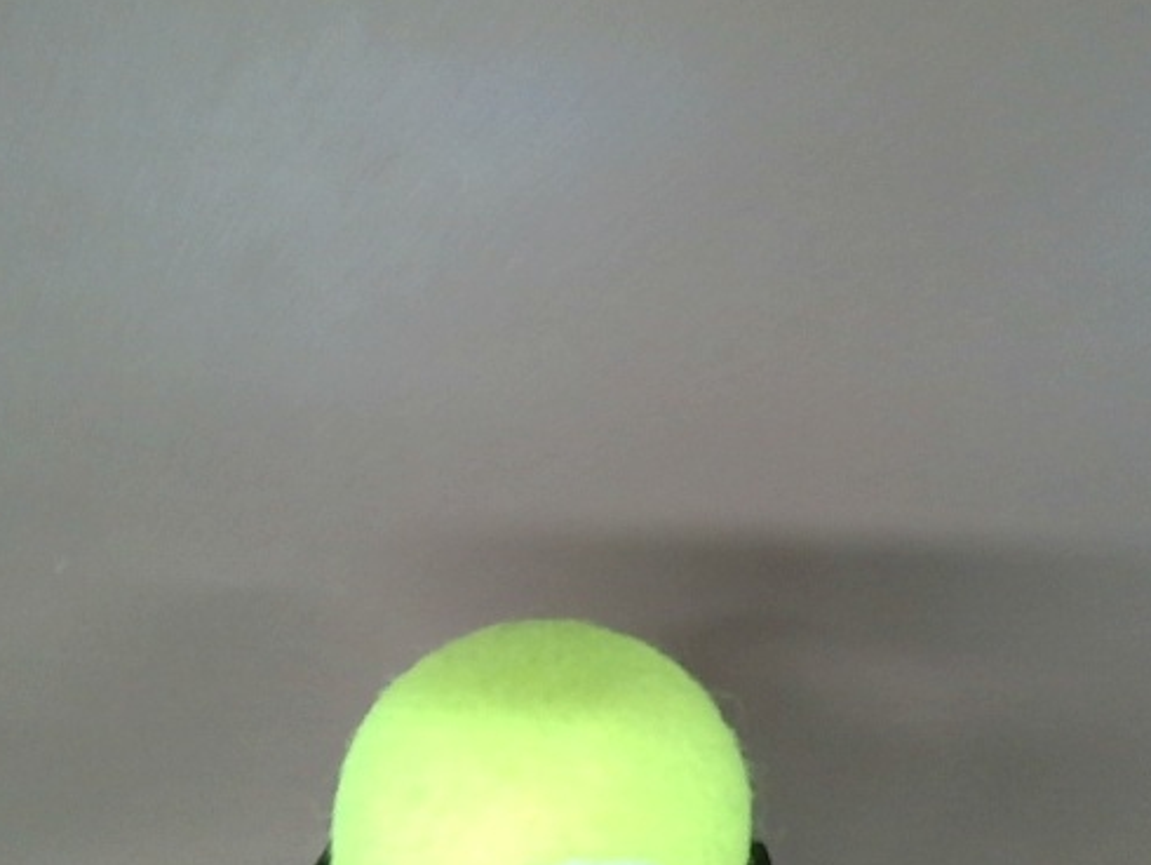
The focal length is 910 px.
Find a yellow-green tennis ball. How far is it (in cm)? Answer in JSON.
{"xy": [543, 809], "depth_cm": 11.2}
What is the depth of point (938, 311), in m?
0.24
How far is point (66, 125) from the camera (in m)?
0.23
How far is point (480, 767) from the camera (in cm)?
11.5
